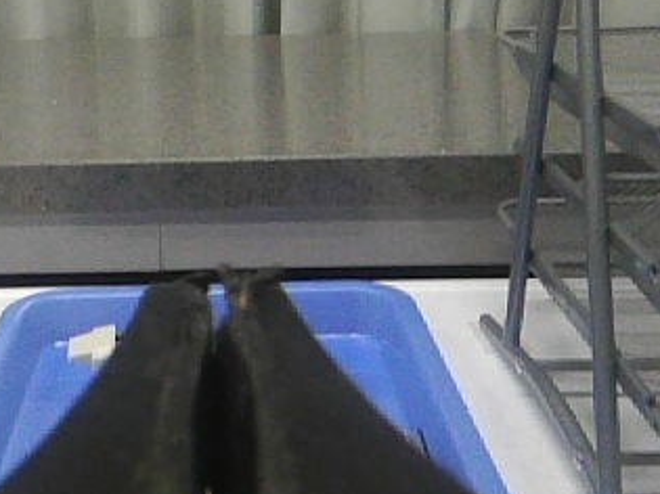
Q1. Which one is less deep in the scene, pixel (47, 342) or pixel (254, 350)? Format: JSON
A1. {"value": "pixel (254, 350)"}

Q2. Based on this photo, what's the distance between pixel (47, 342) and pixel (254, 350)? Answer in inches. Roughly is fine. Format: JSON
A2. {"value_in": 23}

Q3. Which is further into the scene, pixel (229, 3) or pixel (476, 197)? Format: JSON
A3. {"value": "pixel (229, 3)"}

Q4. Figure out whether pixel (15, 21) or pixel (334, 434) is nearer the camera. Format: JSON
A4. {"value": "pixel (334, 434)"}

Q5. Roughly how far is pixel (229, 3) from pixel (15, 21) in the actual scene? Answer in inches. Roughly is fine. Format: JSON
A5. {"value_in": 11}

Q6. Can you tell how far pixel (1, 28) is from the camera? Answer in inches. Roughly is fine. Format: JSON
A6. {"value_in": 51}

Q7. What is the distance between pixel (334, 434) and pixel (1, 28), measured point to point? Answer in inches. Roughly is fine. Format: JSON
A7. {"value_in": 52}

